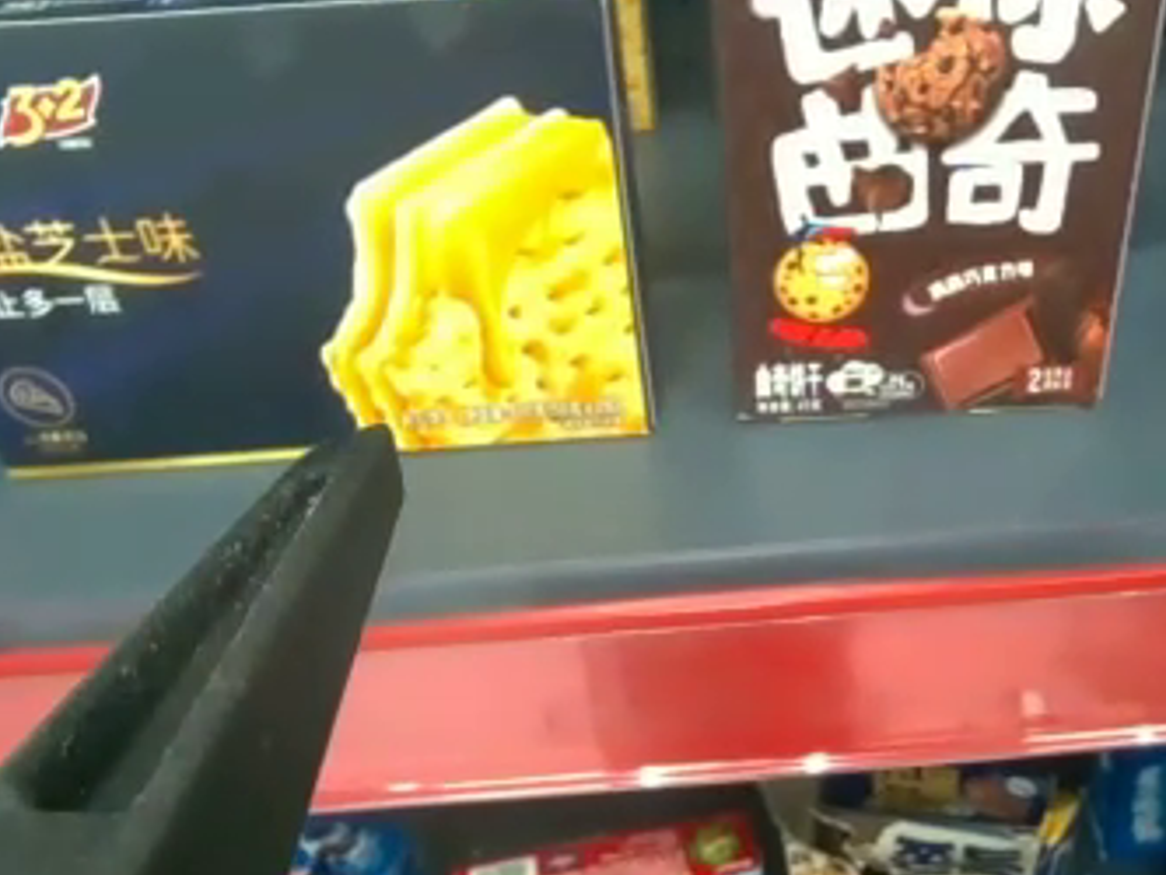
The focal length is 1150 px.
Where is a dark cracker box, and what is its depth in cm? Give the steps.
Position in the image: (936, 22)
Opposite edges: (730, 159), (1136, 159)
Size in the image = 1136 − 730 = 406 px
True size ≈ 8.6 cm
Depth = focal length × true size / size in the image = 1150 × 8.6 / 406 = 24.4 cm
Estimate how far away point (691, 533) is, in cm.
25.0
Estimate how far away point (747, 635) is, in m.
0.239
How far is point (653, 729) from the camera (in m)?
0.243
